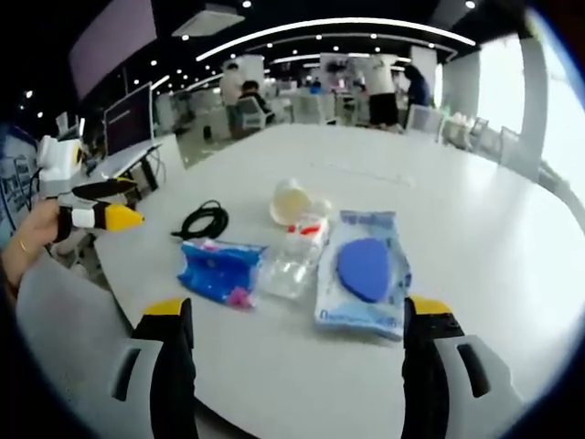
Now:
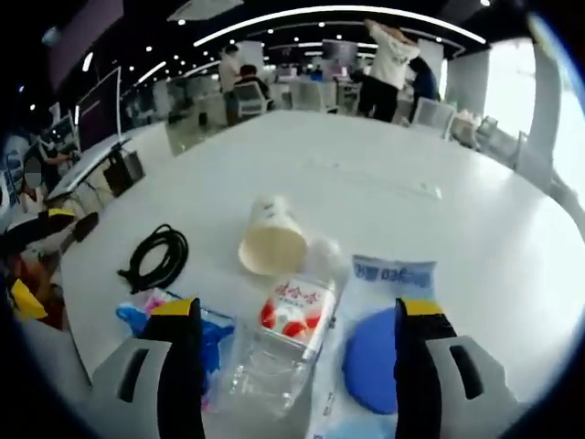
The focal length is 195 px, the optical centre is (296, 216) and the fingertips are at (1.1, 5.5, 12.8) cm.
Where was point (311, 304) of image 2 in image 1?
[315, 222]
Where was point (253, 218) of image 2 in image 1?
[278, 189]
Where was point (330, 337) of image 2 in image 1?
[327, 250]
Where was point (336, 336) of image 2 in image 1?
[331, 251]
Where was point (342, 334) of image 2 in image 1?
[334, 251]
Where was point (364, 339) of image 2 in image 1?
[348, 252]
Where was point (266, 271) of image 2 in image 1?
[287, 221]
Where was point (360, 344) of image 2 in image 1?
[347, 256]
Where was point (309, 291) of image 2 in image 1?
[314, 217]
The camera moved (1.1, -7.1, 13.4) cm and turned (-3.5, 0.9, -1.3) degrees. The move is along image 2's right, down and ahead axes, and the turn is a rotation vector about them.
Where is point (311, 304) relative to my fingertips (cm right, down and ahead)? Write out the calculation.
Match in image 1: (315, 222)
Lens distortion: small
With the camera's turn undone = (315, 222) rotated by (3.5, -0.9, 1.3) degrees = (312, 210)
Shift in y = 210 - 304 = -94 px
Pixels from centre = 210 - 216 = -6 px
Depth = (focal length * move down - pixels from centre * move ahead) / shift = (195 * (-7.1) - (-6) * 13.4) / (-94) = (-1384.5 - (-80.4)) / (-94) = -1304.1 / (-94) = 13.9 cm
Right of the camera: about 1.2 cm
Down from the camera: about 6.8 cm
From the fingertips = (right, down, depth) - fingertips = (1.2, 6.8, 13.9) - (1.1, 5.5, 12.8) = (0.1, 1.3, 1.1) cm
Between the fingers? maybe
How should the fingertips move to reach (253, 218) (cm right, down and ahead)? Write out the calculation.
Match in image 1: (278, 189)
Lens distortion: small
With the camera's turn undone = (278, 189) rotated by (3.5, -0.9, 1.3) degrees = (275, 176)
Shift in y = 176 - 218 = -42 px
Pixels from centre = 176 - 216 = -40 px
Depth = (focal length * move down - pixels from centre * move ahead) / shift = (195 * (-7.1) - (-40) * 13.4) / (-42) = (-1384.5 - (-536)) / (-42) = -848.5 / (-42) = 20.2 cm
Right of the camera = (x - centre x) * depth / focal length = (253 - 296) * 20.2 / 195 = -4.5 cm
Down from the camera = (y - centre y) * depth / focal length = (218 - 216) * 20.2 / 195 = 0.2 cm
From the fingertips = (right, down, depth) - fingertips = (-4.5, 0.2, 20.2) - (1.1, 5.5, 12.8) = (-5.6, -5.3, 7.4) cm
Between the fingers? no
